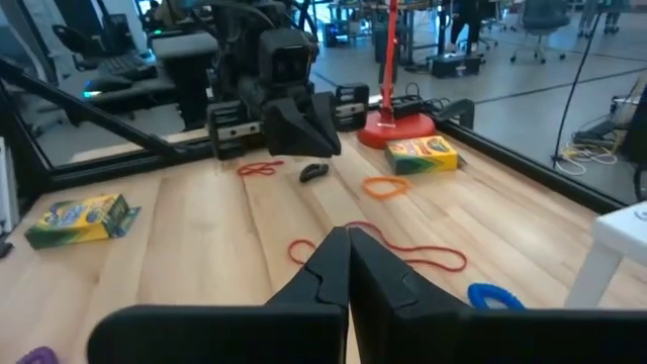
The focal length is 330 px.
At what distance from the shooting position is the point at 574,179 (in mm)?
422

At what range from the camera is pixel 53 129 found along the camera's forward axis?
3145 millimetres

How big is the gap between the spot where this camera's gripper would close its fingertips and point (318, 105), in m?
0.244

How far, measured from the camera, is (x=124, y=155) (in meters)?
0.609

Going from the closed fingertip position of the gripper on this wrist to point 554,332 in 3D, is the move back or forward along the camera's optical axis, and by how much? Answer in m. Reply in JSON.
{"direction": "back", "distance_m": 0.075}

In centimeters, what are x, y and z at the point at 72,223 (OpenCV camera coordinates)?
(-32.9, 5.3, 42.8)

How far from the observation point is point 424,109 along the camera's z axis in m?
0.665

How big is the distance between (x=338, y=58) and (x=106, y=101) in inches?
167.43

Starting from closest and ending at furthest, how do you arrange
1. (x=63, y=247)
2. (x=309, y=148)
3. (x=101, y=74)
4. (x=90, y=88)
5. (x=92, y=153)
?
(x=309, y=148) → (x=63, y=247) → (x=92, y=153) → (x=90, y=88) → (x=101, y=74)

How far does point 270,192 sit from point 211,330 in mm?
468

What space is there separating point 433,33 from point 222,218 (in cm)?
502.4

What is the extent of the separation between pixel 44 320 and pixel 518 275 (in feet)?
1.546

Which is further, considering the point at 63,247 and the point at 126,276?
the point at 63,247

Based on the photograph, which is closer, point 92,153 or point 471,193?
point 471,193

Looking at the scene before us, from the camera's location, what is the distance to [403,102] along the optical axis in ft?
2.159

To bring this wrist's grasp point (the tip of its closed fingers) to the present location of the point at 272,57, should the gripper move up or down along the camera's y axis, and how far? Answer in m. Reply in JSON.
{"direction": "up", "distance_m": 0.141}

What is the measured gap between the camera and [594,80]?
3385mm

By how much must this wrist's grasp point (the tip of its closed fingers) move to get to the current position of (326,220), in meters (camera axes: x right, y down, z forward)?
(-0.004, 0.029, 0.315)

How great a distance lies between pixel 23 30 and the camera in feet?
10.740

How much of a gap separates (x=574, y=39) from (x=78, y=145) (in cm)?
602.0

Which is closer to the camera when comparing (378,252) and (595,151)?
(378,252)

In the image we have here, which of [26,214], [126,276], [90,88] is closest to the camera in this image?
[126,276]

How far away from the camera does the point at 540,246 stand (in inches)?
13.70

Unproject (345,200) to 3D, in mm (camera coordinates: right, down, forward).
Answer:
(34, 23, 459)

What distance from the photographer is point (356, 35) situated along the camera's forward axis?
496.7cm

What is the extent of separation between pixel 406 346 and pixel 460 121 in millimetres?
674

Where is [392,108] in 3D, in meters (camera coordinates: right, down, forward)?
(0.138, -0.144, 0.624)
